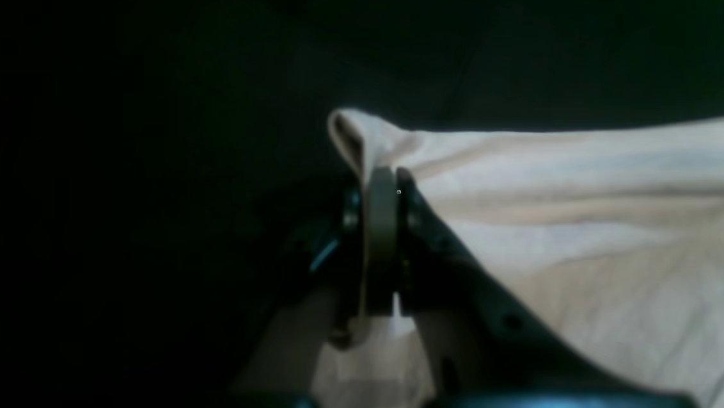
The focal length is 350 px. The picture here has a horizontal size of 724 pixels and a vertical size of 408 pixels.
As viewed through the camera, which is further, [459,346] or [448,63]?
[448,63]

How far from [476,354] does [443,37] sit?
170 millimetres

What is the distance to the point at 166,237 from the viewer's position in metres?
0.167

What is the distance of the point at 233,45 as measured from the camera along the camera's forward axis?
0.581 feet

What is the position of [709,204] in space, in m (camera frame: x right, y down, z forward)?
(0.174, 0.000, 0.165)

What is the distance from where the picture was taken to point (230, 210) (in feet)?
0.559

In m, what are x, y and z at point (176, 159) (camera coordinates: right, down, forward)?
(-0.090, -0.022, 0.171)

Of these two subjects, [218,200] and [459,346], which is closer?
[459,346]

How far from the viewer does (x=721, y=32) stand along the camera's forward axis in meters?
0.196

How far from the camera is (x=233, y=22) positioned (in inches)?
7.00

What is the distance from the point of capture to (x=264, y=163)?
0.173m

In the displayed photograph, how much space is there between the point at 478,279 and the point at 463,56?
0.151 meters

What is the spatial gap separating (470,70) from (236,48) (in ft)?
0.397

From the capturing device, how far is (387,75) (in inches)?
7.10

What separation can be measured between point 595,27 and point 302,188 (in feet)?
0.613

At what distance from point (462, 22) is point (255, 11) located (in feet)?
0.354

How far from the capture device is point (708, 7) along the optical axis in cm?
19.7

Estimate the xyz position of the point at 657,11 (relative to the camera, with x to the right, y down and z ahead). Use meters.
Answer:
(0.173, -0.112, 0.195)

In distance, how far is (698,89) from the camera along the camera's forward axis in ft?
0.628

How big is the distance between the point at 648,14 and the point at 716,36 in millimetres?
46
